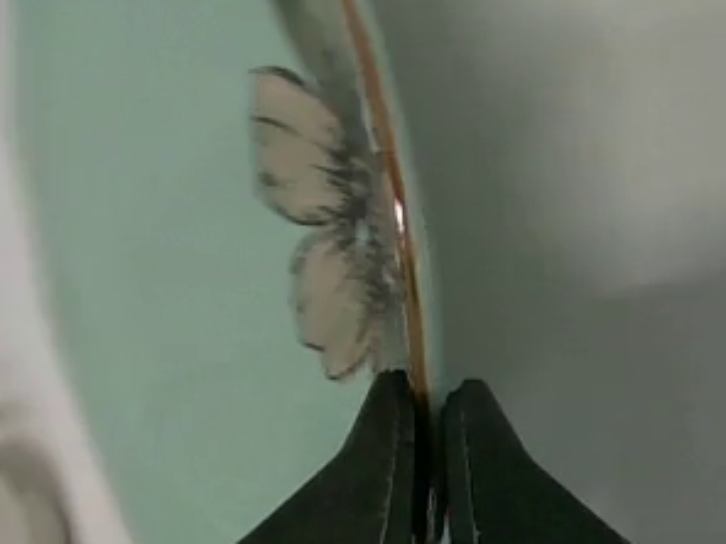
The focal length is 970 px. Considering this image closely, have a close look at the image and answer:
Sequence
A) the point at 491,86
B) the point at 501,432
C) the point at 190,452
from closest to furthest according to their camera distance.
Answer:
1. the point at 501,432
2. the point at 491,86
3. the point at 190,452

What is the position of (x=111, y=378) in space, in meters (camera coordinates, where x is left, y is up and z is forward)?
(0.070, -0.030, 0.278)

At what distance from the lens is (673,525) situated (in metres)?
0.176

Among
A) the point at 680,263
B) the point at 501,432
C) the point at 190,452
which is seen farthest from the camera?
the point at 190,452

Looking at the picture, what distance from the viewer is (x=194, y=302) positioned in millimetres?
236

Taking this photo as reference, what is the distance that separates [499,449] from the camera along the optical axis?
10.9cm

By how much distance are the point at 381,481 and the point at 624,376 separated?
9.3 centimetres

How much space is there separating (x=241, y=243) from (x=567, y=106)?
3.10 inches

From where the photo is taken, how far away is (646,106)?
6.66 inches

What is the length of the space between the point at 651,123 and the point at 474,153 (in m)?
0.039

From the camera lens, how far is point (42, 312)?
1.058 feet

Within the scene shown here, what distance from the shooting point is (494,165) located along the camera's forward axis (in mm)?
192

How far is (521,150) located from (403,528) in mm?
112

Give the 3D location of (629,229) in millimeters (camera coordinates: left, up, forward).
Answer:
(-49, 8, 175)

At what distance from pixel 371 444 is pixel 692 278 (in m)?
0.082

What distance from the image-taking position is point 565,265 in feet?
0.607

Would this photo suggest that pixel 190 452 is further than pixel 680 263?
Yes

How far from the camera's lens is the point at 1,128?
32.8 cm

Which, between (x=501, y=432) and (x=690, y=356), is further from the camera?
(x=690, y=356)

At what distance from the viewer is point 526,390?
19.5 cm

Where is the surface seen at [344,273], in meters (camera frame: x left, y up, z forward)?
(0.003, 0.000, 0.180)

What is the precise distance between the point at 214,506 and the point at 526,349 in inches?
3.96
